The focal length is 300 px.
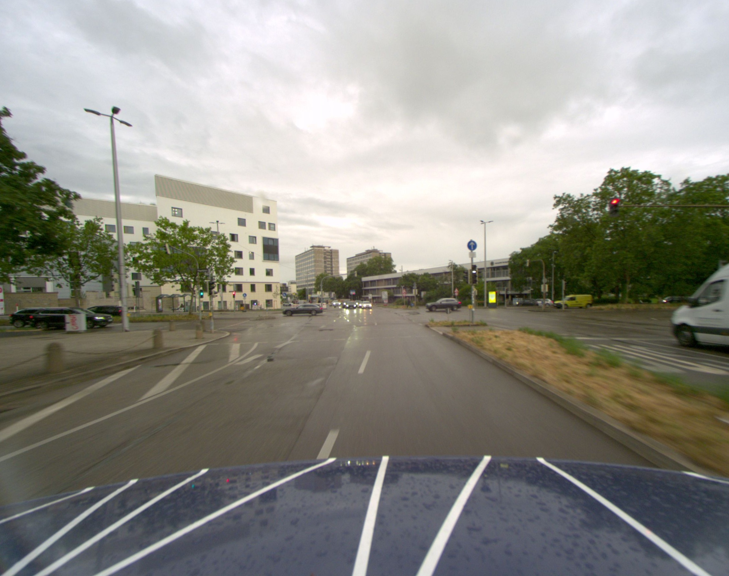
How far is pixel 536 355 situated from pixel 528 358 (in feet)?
1.52

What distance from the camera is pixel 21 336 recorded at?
56.2ft

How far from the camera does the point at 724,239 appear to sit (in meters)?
28.7

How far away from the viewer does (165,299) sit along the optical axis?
57.5 meters

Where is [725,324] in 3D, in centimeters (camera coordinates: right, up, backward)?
(970, -98, -732)

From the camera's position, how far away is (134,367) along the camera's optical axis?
8.96m

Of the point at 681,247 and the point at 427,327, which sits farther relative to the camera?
the point at 681,247

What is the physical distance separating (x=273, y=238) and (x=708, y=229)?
7408cm

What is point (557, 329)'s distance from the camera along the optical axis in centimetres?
1572

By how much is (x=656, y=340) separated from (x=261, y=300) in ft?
236

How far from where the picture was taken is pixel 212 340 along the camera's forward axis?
49.2 ft

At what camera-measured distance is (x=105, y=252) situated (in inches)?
1205

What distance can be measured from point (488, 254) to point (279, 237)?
5136cm

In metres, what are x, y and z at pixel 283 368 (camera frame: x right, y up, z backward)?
(-2.13, -2.19, -8.14)

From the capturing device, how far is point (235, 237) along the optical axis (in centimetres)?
7447

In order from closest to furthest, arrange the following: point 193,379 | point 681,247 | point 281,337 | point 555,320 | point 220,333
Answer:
point 193,379, point 281,337, point 220,333, point 555,320, point 681,247

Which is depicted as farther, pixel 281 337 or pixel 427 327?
pixel 427 327

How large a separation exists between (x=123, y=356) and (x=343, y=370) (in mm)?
7822

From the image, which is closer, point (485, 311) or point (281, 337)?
point (281, 337)

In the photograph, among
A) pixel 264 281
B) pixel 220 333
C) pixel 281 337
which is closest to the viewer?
pixel 281 337

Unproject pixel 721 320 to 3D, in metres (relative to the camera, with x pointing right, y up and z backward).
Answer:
(9.74, -0.88, -7.45)

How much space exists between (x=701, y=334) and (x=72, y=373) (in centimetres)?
1711

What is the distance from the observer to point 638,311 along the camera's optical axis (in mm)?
29793
